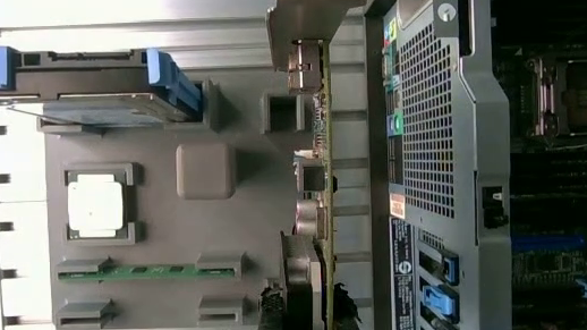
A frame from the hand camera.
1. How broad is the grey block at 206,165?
2.9 centimeters.
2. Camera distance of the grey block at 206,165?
22.8 centimeters.
